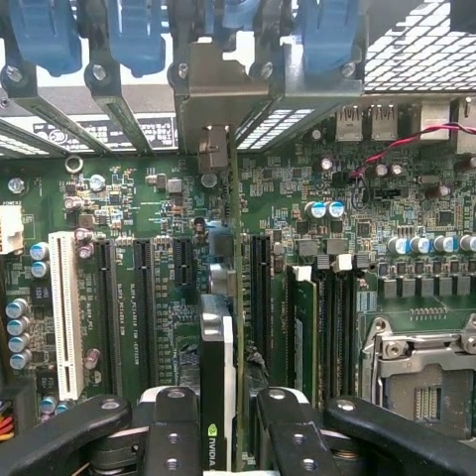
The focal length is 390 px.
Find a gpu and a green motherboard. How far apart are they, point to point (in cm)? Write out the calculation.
Gpu: pixel (218, 387), depth ~ 13.6 cm
Green motherboard: pixel (150, 297), depth ~ 20.8 cm
Offset across the image ~ 3.9 cm
Depth offset = 20.8 - 13.6 = 7.2 cm
Straight-line distance = sqrt(offset across the image**2 + depth offset**2) = sqrt(3.9**2 + 7.2**2) = 8.2 cm
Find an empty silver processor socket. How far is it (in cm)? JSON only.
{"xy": [422, 381], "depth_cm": 21.7}
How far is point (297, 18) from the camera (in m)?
0.087
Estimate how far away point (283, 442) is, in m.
0.084
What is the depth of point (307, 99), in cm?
10.1
